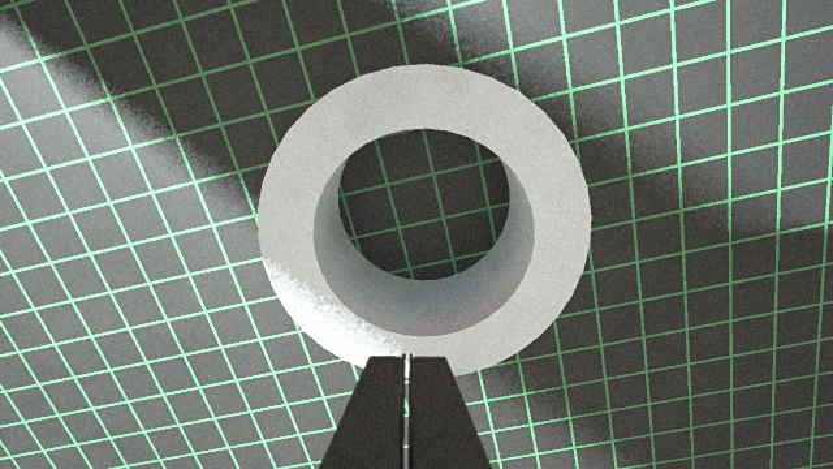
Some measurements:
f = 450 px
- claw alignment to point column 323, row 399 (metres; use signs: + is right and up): -0.046, -0.102
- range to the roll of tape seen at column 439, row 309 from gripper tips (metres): 0.095
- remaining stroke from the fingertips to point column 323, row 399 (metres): 0.120
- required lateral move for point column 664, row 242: right
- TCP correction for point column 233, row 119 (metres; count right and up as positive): -0.073, 0.041
